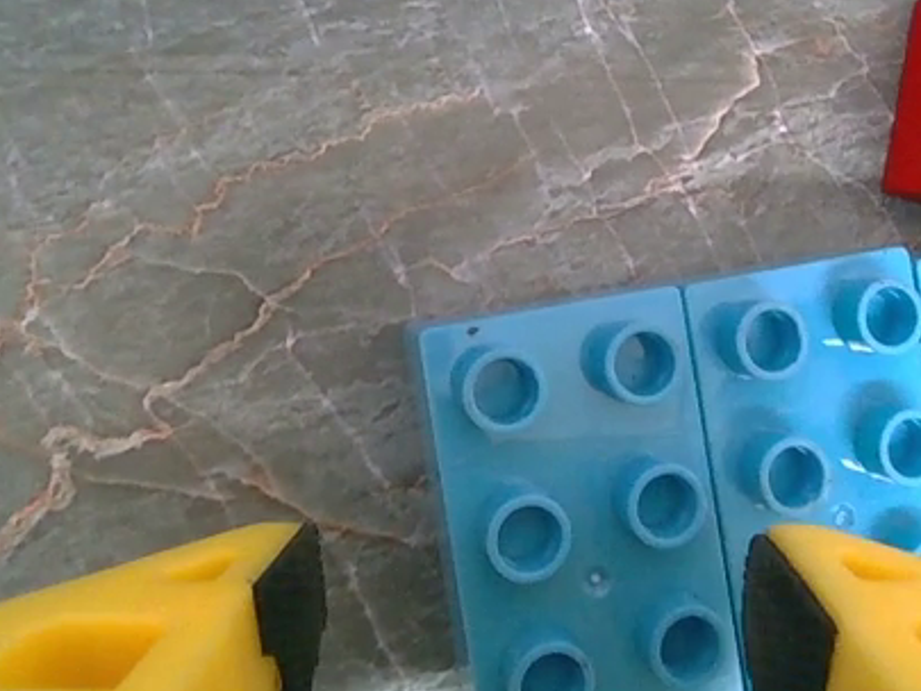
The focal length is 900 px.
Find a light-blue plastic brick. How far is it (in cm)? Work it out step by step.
Position in the image: (587, 576)
Opposite edges: (452, 573), (714, 530)
Size in the image = √((714 - 452)² + (573 - 530)²) = 266 px
Physical size ≈ 3.1 cm
Depth = focal length · physical size / size in the image = 900 · 3.1 / 266 = 10.5 cm
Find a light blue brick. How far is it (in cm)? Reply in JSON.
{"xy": [824, 433], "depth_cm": 10.9}
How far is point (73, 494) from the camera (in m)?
0.107
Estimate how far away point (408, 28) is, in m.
0.120
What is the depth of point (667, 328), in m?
0.105
